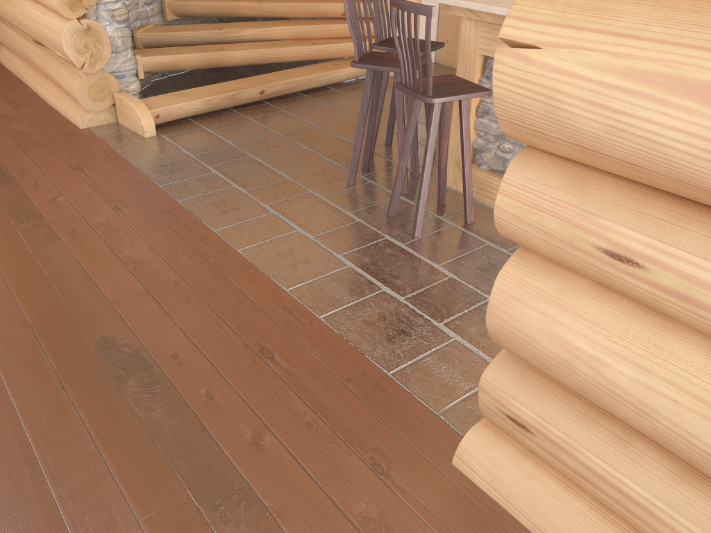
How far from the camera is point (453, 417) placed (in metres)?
2.48

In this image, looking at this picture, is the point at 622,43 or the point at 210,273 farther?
the point at 210,273

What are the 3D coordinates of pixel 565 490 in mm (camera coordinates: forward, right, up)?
(2010, 686, -731)

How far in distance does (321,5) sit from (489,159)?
11.4 feet

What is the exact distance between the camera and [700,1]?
1326mm

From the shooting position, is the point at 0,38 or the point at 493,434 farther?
the point at 0,38

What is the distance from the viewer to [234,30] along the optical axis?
624cm

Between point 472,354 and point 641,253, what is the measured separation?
1.39 m

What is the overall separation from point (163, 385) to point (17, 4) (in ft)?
16.8

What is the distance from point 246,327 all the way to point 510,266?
1.49 metres

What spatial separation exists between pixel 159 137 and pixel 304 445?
3624 mm

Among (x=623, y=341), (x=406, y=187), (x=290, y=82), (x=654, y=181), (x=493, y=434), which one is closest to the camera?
(x=654, y=181)

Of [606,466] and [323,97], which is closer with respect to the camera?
[606,466]

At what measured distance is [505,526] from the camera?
2.06 metres

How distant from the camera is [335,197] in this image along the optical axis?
4.21m

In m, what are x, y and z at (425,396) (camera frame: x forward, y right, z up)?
(2.58, 0.29, -0.55)

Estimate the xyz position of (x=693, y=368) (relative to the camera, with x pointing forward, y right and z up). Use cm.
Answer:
(151, 83, -25)

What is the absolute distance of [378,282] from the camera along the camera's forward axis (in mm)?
3321

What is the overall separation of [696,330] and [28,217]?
3780mm

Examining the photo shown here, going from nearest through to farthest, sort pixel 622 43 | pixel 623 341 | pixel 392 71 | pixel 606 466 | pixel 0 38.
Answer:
pixel 622 43 → pixel 623 341 → pixel 606 466 → pixel 392 71 → pixel 0 38

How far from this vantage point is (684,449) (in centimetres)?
156

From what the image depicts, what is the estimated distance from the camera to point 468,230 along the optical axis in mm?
3834

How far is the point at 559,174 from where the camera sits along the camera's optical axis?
1702mm
